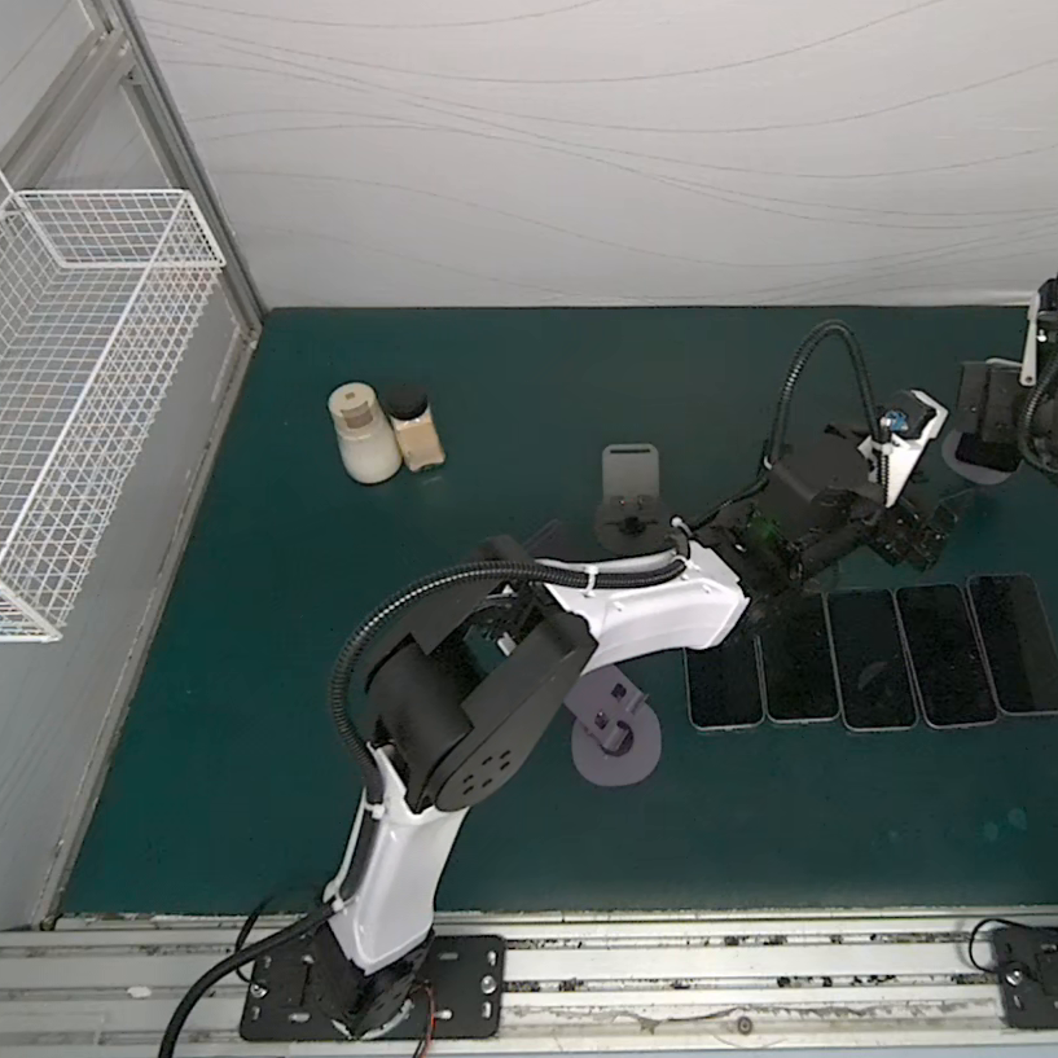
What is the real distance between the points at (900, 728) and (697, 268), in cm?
61.3
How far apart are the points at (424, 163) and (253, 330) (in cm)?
36.4
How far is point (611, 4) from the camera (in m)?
0.936
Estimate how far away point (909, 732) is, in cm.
88.7
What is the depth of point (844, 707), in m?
0.895
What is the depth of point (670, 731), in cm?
88.7
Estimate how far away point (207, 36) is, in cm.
97.3
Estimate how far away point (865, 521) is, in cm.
77.2
